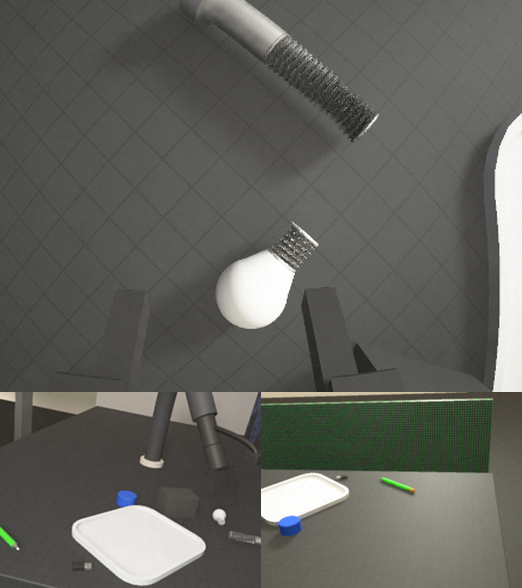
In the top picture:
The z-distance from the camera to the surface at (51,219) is 176 millimeters.
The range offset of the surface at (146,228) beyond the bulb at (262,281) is 29 millimeters.
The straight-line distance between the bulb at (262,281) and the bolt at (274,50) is 105 millimeters.
